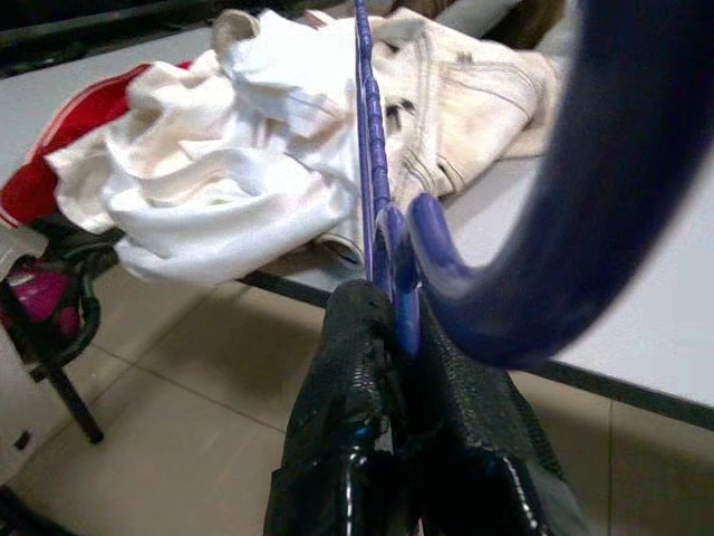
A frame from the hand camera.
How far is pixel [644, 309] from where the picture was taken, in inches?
Estimated at 10.0 in.
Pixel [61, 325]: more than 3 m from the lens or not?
nope
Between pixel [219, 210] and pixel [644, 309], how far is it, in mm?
About 247 mm apart.
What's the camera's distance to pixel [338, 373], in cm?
6.4 cm, roughly.
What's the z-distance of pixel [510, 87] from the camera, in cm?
It's 38.4 cm away.
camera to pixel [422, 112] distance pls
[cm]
About 29.2 cm from the camera.
